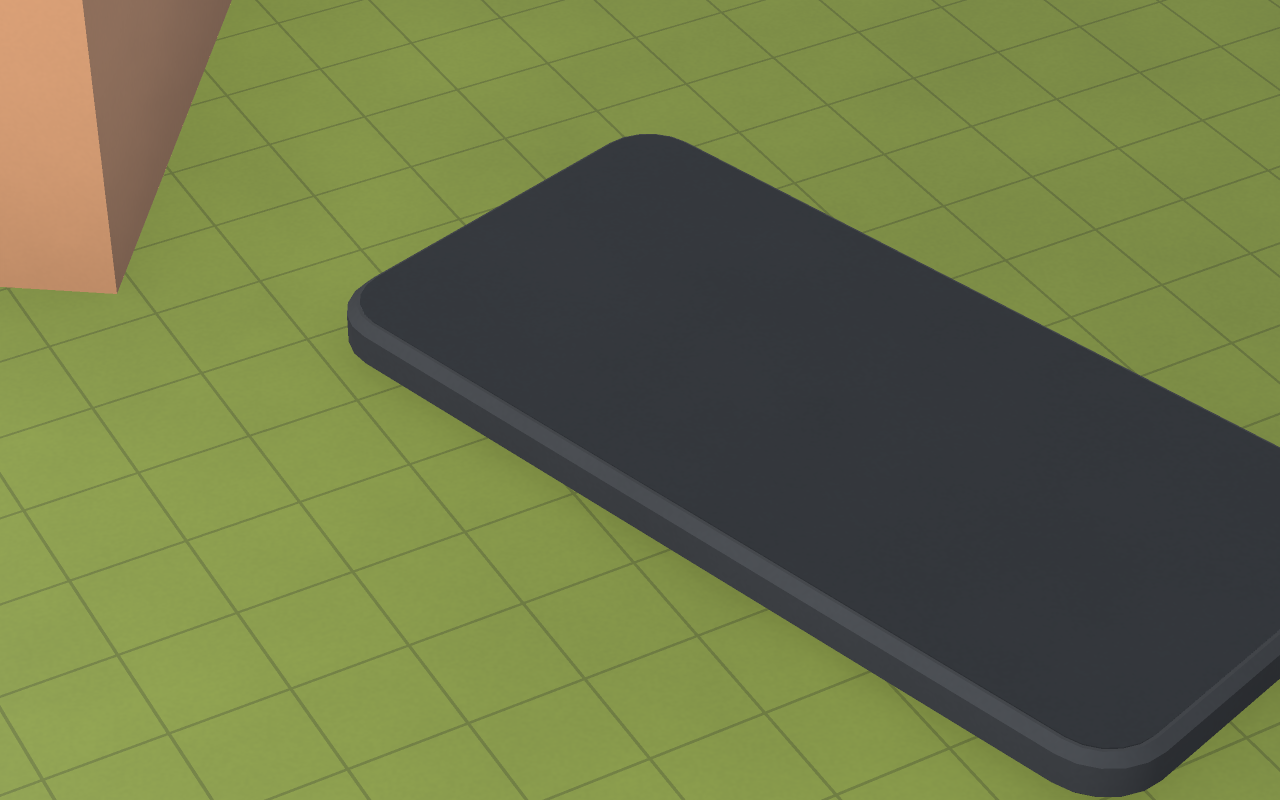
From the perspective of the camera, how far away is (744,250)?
1.597ft

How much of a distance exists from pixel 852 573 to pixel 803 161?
11.4 centimetres

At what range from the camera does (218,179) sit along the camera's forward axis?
516 millimetres

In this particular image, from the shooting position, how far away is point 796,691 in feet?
1.379

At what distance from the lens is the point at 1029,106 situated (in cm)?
53.5

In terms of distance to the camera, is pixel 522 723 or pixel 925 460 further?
pixel 925 460

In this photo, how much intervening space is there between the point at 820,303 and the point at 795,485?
0.143 ft

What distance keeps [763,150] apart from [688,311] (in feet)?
0.193

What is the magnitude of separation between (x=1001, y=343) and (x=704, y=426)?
4.9 centimetres

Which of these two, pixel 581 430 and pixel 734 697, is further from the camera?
pixel 581 430

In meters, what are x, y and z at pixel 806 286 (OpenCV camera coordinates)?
(0.025, -0.017, 0.479)

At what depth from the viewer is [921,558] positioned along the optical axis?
429 millimetres

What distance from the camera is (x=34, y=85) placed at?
0.469 metres

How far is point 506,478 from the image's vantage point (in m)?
0.455

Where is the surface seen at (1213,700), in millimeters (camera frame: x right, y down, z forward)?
(74, 39, 409)

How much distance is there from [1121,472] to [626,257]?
87 millimetres

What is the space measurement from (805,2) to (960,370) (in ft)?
0.396

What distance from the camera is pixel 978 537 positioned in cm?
43.3

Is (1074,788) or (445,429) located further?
(445,429)

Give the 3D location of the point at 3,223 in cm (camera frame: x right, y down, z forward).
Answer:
(-9.7, -2.7, 48.5)

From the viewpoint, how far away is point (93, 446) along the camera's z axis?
461mm
